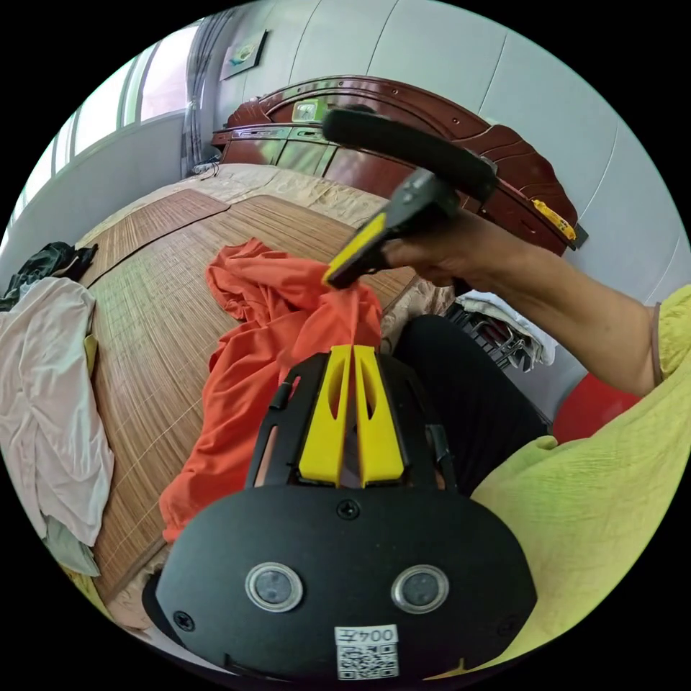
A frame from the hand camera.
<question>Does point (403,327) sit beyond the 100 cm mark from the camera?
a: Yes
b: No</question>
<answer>b</answer>
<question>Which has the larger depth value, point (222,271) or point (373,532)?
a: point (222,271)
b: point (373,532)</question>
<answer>a</answer>
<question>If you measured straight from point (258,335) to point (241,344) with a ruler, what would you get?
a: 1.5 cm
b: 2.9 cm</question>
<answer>b</answer>
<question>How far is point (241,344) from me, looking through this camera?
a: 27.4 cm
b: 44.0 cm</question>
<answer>a</answer>
